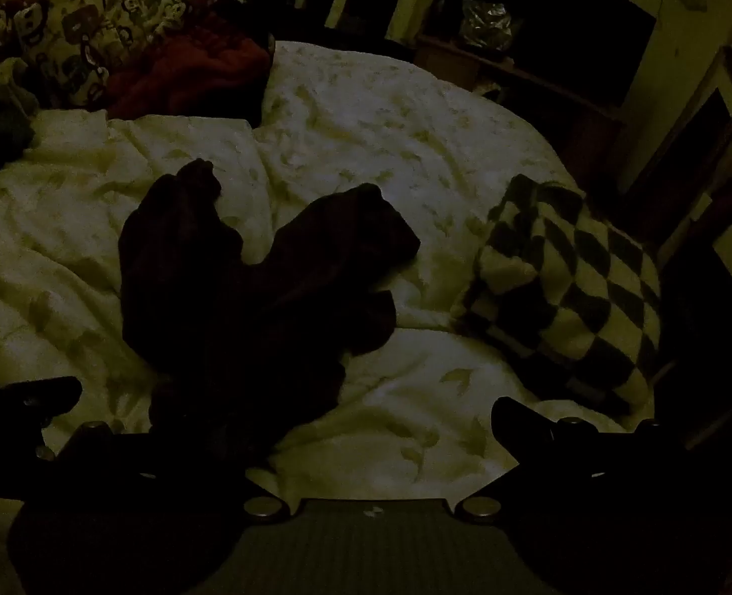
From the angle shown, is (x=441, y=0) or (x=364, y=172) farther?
(x=441, y=0)

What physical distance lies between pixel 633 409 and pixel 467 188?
39.0 centimetres

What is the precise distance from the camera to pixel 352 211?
0.39 meters

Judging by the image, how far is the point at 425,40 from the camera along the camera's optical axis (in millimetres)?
1487

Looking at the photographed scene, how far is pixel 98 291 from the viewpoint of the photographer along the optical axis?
284 millimetres

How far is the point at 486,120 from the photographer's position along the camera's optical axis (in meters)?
0.80

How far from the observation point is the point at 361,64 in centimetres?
89.7

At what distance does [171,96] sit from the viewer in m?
0.50

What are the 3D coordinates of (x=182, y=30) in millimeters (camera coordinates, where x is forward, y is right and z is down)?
(485, -330, -483)

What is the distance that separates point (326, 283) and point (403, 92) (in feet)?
2.28

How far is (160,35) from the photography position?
468mm

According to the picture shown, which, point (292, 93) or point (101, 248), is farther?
point (292, 93)

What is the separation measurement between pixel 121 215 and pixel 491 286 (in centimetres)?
37.6

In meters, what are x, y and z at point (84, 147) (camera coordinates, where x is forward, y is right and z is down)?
(0.359, -0.367, -0.201)

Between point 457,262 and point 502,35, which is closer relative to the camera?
point 457,262

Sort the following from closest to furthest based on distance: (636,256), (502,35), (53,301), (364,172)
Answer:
(53,301), (636,256), (364,172), (502,35)

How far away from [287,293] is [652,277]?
1.396ft

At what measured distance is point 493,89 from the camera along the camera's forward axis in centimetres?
154.1

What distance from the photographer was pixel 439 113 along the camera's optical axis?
769mm

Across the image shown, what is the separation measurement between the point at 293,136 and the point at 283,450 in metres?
0.50

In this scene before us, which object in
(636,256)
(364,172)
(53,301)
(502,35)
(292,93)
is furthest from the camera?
(502,35)

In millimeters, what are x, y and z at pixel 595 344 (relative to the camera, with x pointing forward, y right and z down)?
(291, 208, 40)

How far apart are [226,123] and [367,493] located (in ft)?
1.83
